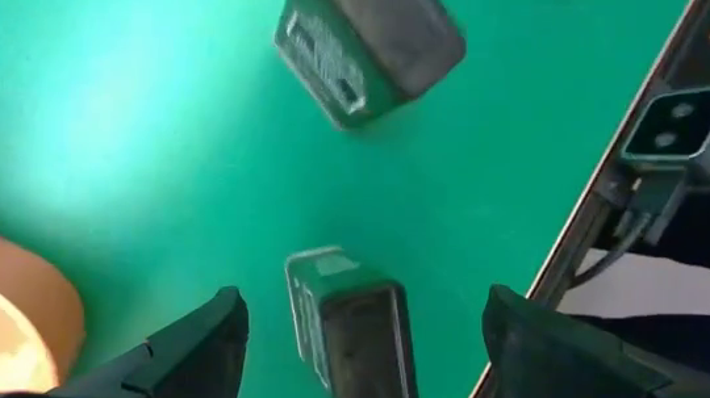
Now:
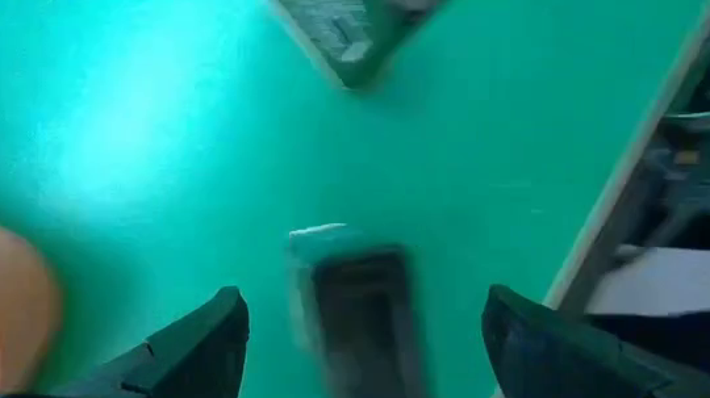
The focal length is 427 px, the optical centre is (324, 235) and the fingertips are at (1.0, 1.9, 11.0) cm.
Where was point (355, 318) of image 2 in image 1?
[356, 342]
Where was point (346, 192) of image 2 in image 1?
[341, 218]
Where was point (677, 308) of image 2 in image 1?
[633, 312]
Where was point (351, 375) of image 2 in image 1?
[352, 388]
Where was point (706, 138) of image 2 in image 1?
[651, 176]
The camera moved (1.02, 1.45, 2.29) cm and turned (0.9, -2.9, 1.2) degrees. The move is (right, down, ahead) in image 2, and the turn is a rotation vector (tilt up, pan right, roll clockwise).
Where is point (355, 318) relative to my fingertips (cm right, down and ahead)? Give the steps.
Match in image 1: (356, 342)
Lens distortion: small
Without the rotation = (356, 342) rotated by (-0.9, 2.9, -1.2) degrees = (380, 349)
Shift in y = 349 - 318 = 31 px
Pixels from centre = 349 - 235 = 114 px
Depth = (focal length * move down - pixels from centre * move ahead) / shift = (427 * 1.45 - 114 * 2.29) / 31 = (619.15 - 261.06) / 31 = 358.09 / 31 = 11.6 cm
Right of the camera = (x - centre x) * depth / focal length = (355 - 324) * 11.6 / 427 = 0.8 cm
Down from the camera = (y - centre y) * depth / focal length = (318 - 235) * 11.6 / 427 = 2.3 cm
From the fingertips = (right, down, depth) - fingertips = (0.8, 2.3, 11.6) - (1.0, 1.9, 11.0) = (-0.2, 0.4, 0.6) cm
Would the fingertips close on that exact spot? yes
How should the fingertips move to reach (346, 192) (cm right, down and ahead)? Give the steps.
Match in image 1: (341, 218)
Lens distortion: small
Without the rotation = (341, 218) rotated by (-0.9, 2.9, -1.2) degrees = (362, 224)
Shift in y = 224 - 192 = 32 px
Pixels from centre = 224 - 235 = -11 px
Depth = (focal length * move down - pixels from centre * move ahead) / shift = (427 * 1.45 - (-11) * 2.29) / 32 = (619.15 - (-25.19)) / 32 = 644.34 / 32 = 20.1 cm
Right of the camera = (x - centre x) * depth / focal length = (346 - 324) * 20.1 / 427 = 1.0 cm
Down from the camera = (y - centre y) * depth / focal length = (192 - 235) * 20.1 / 427 = -2.0 cm
From the fingertips = (right, down, depth) - fingertips = (1.0, -2.0, 20.1) - (1.0, 1.9, 11.0) = (0.0, -3.9, 9.1) cm
Would the fingertips close on that exact spot? no
